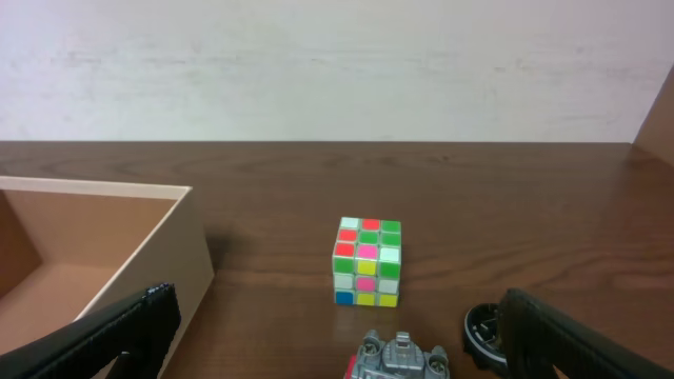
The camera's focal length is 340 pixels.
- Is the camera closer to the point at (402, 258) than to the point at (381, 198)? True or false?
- True.
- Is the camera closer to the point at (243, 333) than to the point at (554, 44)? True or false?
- True.
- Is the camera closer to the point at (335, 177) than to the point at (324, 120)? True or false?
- True.
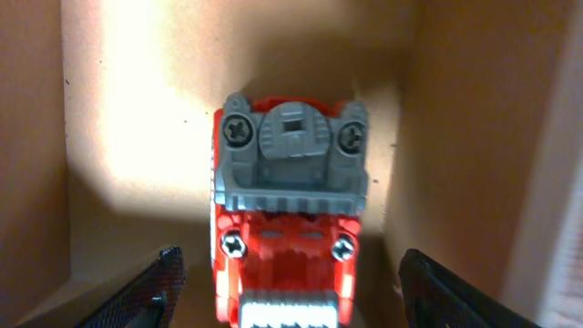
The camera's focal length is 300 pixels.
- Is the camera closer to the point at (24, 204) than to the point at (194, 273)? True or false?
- True.
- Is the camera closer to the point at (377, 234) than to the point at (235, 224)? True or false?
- False.
